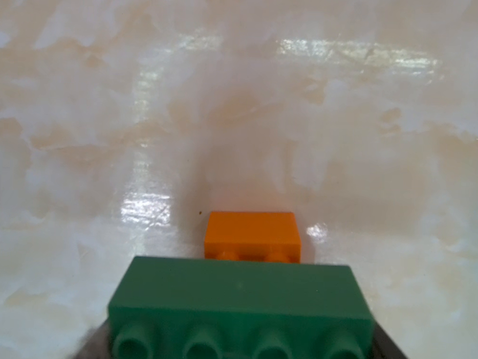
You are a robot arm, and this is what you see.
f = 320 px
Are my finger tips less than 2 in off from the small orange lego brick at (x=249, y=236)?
Yes.

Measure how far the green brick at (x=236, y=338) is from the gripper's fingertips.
Distance is 2.8 cm.

